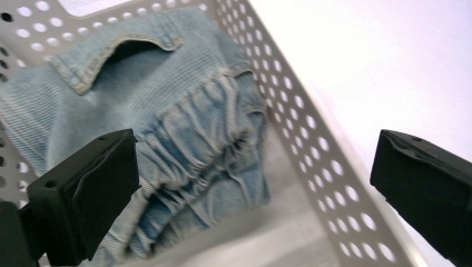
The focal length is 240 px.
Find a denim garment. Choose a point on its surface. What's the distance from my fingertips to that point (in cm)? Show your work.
Where the fingertips would meet: at (257, 137), depth: about 11.2 cm
Denim garment: at (155, 77), depth: about 18.6 cm
Forward = object depth - fingertip depth = 18.6 - 11.2 = 7.4 cm
Right of the fingertips: about -7.2 cm
Down from the fingertips: about -4.5 cm
Total distance = sqrt(forward^2 + right^2 + down^2) = sqrt(7.4^2 + (-7.2)^2 + (-4.5)^2) = 11.3 cm
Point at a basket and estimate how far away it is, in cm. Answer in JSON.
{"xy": [354, 235], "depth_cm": 13.9}
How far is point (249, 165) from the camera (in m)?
0.16
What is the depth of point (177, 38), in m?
0.19
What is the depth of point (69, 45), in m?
0.24
